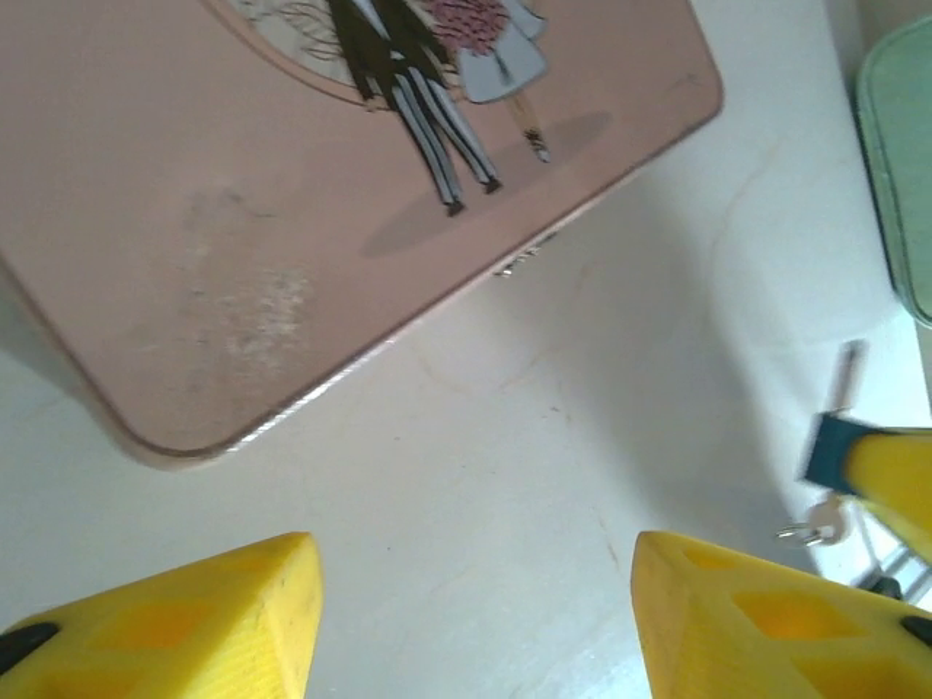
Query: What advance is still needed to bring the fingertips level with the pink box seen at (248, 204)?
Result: Roughly 2.2 in ahead of the tips.
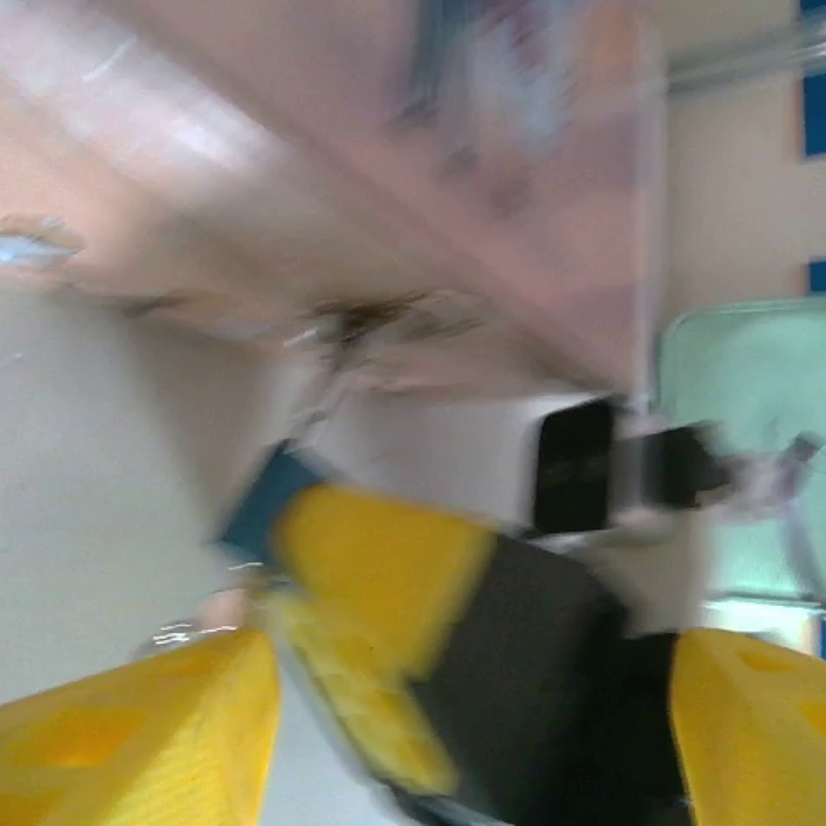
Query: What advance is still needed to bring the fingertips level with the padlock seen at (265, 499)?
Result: Roughly 1.6 in ahead of the tips.
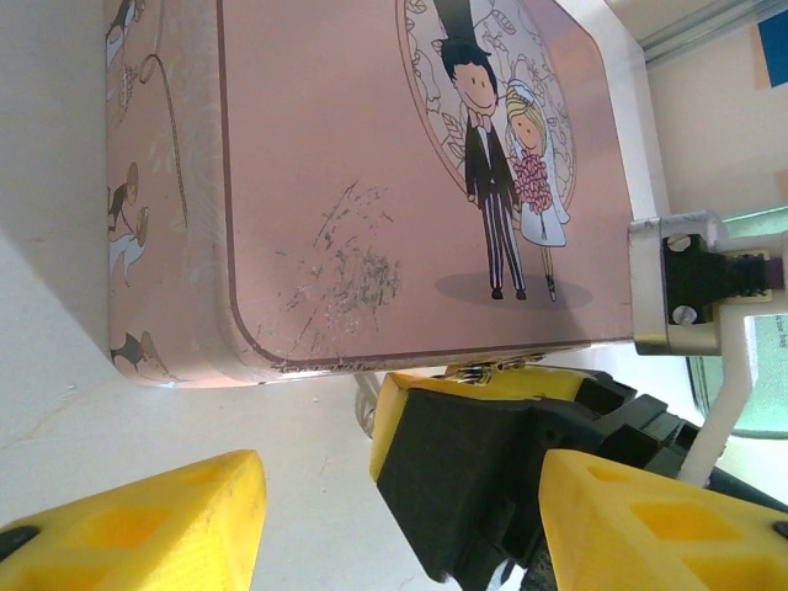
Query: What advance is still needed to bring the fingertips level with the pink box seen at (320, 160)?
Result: Roughly 2.1 in ahead of the tips.
